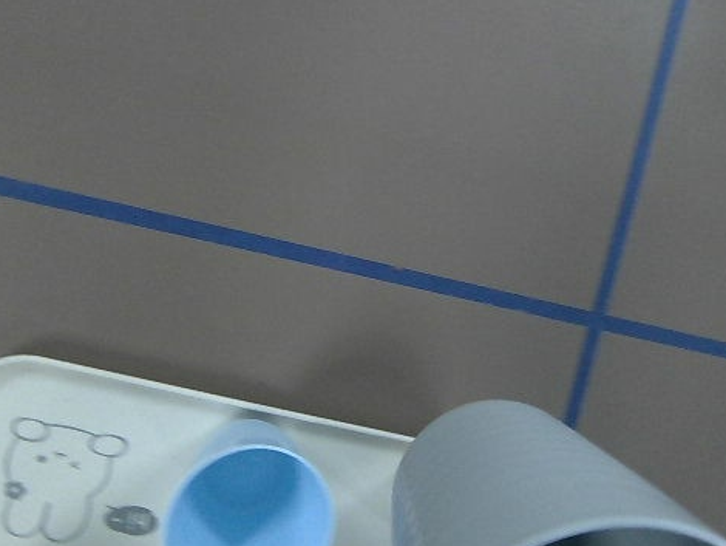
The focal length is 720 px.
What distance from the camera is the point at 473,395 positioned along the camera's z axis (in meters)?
0.450

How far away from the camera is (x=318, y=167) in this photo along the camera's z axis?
417mm

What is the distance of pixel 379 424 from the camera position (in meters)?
0.437

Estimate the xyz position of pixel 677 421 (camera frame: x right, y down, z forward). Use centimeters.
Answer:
(20.9, 9.9, 48.5)

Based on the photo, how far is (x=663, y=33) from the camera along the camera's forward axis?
461 millimetres

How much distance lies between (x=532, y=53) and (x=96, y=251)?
28.4cm

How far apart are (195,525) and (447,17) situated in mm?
322

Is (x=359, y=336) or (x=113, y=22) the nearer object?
(x=113, y=22)

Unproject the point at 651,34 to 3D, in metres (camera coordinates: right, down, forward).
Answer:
(0.185, -0.153, 0.459)

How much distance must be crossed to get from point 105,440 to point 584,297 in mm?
300

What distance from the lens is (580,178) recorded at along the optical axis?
45.5 centimetres

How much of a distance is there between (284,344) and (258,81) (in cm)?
15.2

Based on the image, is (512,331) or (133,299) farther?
(512,331)

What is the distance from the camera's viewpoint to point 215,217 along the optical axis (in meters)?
0.405

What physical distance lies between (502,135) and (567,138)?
0.044m

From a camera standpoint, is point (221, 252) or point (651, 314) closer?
point (221, 252)

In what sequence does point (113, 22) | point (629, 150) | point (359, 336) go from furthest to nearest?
point (629, 150) → point (359, 336) → point (113, 22)

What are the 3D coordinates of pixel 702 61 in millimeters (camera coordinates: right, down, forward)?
(222, -139, 469)

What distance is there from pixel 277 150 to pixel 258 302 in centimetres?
8.8

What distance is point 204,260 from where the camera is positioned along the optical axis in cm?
40.5

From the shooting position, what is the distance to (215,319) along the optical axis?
0.409 metres

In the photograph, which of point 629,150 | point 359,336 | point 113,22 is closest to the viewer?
point 113,22

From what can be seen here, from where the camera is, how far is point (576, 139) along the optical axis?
453 mm
